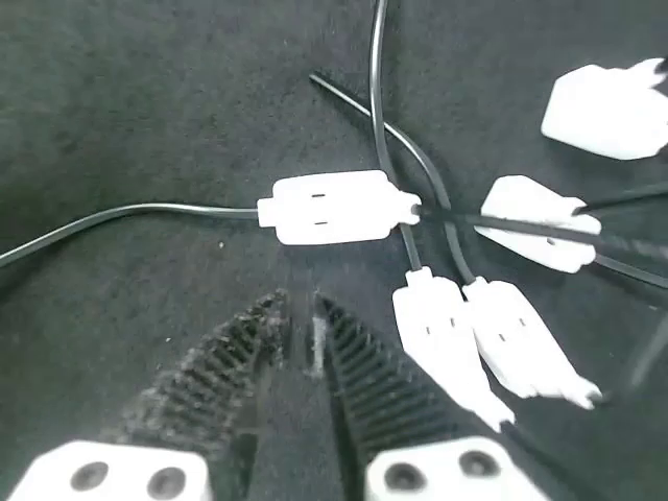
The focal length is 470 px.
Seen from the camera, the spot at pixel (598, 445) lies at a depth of 24.8 centimetres.
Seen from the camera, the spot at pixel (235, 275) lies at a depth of 21.9 centimetres.
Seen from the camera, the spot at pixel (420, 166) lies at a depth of 22.6 centimetres.
